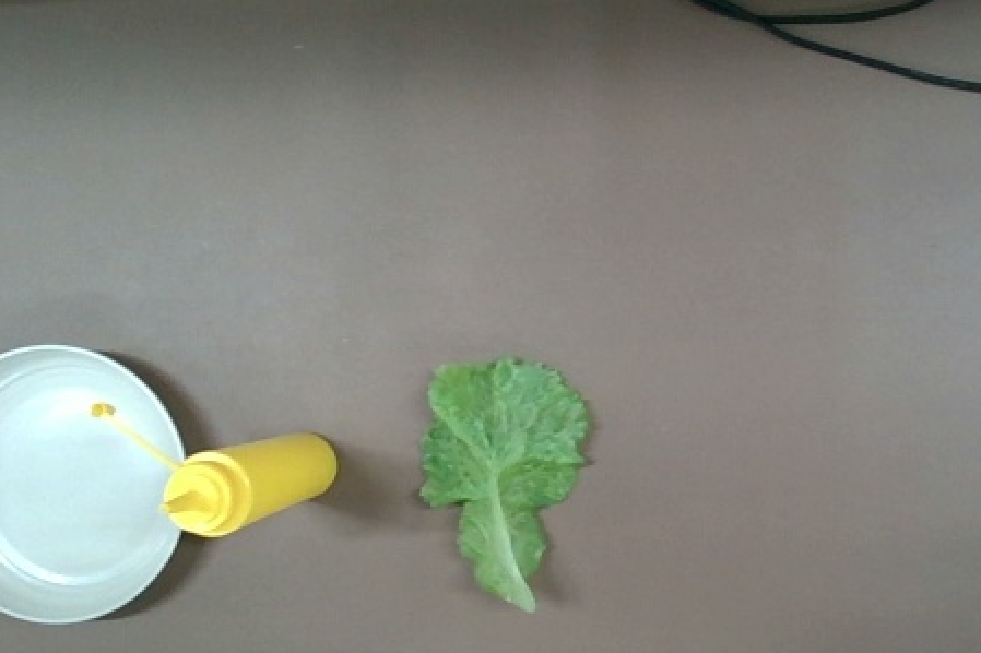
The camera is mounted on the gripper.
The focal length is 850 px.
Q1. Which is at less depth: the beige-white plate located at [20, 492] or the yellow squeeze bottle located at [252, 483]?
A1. the yellow squeeze bottle

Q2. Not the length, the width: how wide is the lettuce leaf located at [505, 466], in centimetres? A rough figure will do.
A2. about 10 cm

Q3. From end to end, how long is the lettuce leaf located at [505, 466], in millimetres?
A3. about 158 mm

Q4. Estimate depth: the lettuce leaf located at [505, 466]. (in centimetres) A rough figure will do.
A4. about 57 cm

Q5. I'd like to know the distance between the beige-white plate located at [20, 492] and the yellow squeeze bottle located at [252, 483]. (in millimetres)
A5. about 265 mm

